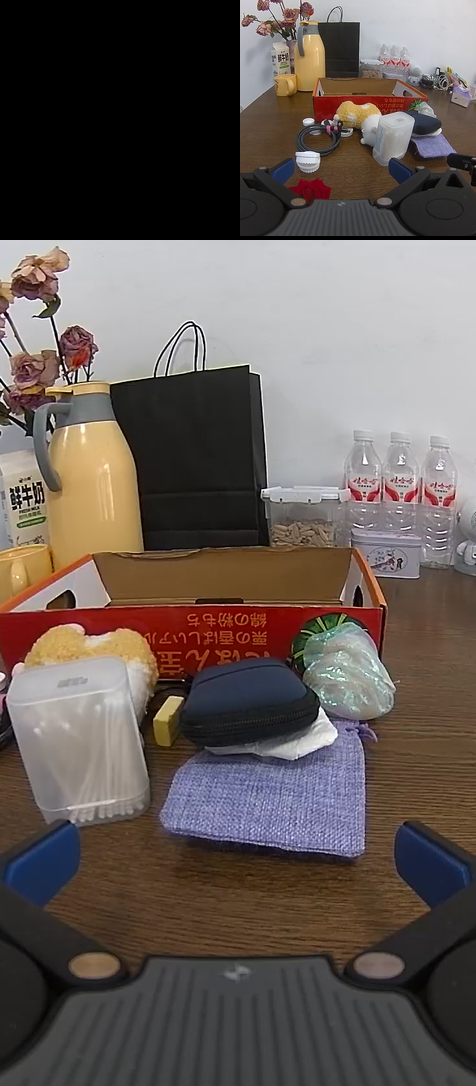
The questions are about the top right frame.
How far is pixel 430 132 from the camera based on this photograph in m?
0.278

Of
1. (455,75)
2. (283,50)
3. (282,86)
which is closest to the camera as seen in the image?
(282,86)

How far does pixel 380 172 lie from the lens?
239mm

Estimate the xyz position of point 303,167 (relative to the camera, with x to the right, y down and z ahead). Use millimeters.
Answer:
(-88, 80, 221)

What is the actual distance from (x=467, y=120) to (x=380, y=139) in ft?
1.476

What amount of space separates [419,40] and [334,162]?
90.7 centimetres

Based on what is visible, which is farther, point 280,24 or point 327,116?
point 280,24

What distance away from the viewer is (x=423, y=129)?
275mm

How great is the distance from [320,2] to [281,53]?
0.389m

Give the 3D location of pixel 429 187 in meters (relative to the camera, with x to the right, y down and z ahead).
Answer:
(0.050, 0.046, 0.085)

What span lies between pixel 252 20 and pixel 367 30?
63.2cm

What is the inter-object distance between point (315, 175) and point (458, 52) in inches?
47.30

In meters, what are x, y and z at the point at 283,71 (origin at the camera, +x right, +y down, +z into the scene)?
(-0.354, -0.231, 0.618)

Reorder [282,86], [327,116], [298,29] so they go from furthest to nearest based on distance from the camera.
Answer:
[282,86] > [298,29] > [327,116]

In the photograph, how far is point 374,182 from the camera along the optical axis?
0.219 m

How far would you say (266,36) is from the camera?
0.660 m

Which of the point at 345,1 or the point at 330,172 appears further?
the point at 345,1

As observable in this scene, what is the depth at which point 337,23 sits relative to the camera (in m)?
0.620

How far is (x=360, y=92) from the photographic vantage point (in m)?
0.598

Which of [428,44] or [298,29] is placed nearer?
[298,29]

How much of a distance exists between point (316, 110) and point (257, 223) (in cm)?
33.4

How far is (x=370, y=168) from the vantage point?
245 millimetres

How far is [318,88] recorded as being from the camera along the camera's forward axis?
45.1 cm
